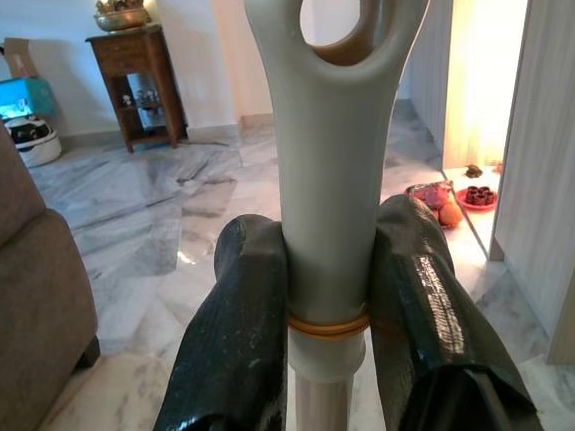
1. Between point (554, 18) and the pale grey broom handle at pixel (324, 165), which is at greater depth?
point (554, 18)
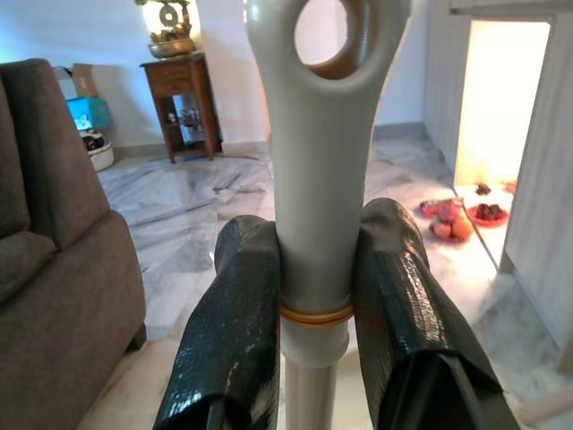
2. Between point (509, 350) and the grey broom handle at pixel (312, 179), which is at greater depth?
point (509, 350)
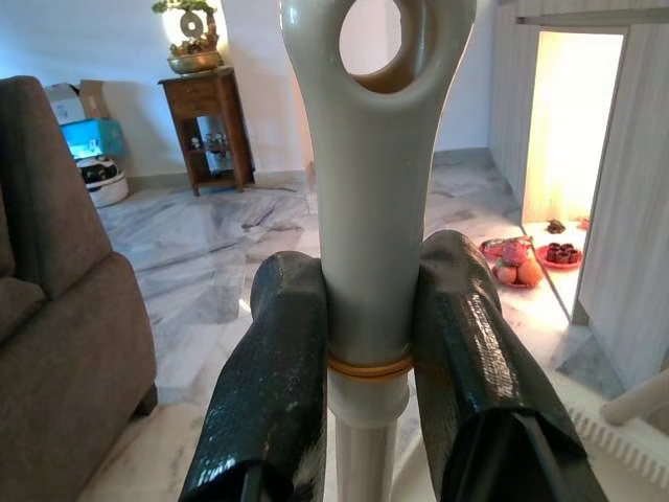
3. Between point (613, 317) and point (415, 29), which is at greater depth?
point (613, 317)
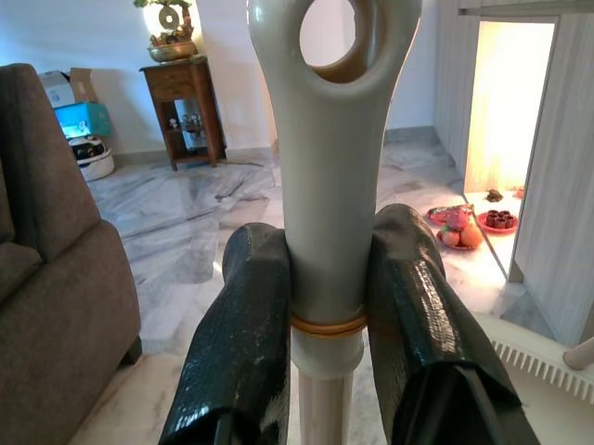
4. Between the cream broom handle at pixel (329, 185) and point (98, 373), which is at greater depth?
point (98, 373)
